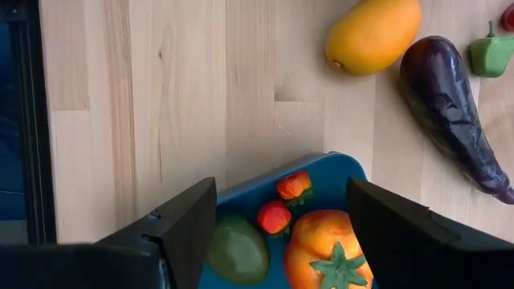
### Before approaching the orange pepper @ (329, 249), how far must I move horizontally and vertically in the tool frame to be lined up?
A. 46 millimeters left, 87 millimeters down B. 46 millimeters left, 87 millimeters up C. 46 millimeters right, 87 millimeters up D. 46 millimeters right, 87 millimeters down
D

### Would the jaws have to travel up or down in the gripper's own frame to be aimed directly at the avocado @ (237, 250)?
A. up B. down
B

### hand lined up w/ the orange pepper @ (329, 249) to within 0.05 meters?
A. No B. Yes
A

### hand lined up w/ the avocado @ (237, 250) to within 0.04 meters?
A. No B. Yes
A

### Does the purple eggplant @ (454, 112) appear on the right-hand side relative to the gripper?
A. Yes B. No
A

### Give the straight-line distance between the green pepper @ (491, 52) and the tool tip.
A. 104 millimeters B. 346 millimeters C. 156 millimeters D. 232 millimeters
D

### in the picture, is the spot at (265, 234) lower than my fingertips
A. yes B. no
A

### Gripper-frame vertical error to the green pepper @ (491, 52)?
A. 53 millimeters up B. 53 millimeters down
A

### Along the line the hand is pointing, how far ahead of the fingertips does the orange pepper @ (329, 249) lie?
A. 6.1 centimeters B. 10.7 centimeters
A

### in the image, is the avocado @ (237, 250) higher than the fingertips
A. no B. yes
A

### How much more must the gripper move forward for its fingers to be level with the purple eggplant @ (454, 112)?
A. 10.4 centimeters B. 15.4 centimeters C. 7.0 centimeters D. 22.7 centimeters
A

